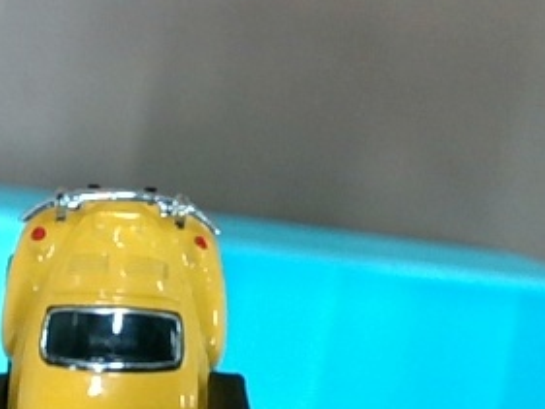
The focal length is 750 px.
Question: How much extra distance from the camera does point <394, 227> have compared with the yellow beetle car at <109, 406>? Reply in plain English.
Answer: Point <394, 227> is farther by 10.0 in.

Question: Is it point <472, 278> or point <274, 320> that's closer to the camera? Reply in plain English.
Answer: Point <472, 278> is closer.

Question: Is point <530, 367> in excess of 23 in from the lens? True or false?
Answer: False

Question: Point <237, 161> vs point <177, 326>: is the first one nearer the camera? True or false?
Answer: False

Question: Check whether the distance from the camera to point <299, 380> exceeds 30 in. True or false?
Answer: False

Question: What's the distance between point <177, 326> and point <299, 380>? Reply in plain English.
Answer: About 10.1 in.

